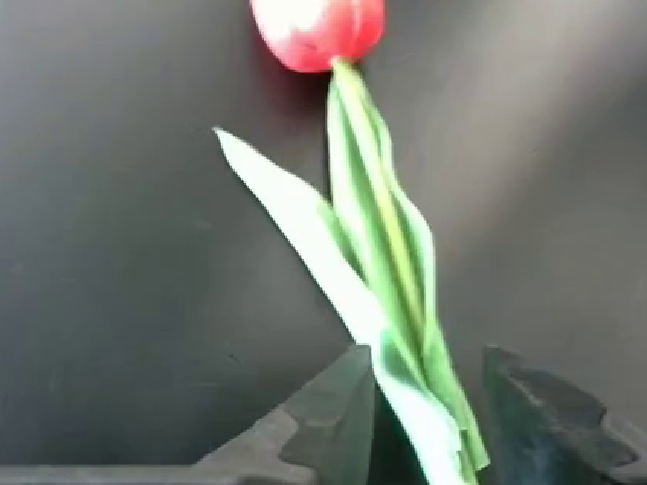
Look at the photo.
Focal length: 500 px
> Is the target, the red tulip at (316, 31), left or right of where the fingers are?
left
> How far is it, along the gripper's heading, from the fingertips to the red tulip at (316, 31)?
21 mm
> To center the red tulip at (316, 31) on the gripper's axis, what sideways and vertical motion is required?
25 mm to the left, 69 mm up
